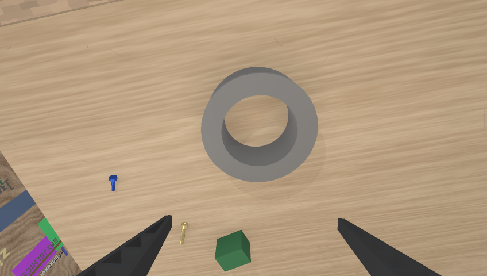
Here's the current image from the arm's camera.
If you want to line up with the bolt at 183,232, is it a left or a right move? I'm going with left.
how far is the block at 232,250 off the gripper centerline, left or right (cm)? That's 2.0 centimeters to the left.
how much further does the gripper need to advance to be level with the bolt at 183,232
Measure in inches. Approximately 6.9 inches.
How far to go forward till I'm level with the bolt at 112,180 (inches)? Estimated 5.8 inches.
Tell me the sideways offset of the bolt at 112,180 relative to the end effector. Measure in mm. From here, 172 millimeters to the left.
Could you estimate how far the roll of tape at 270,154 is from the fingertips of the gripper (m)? roughly 0.122 meters
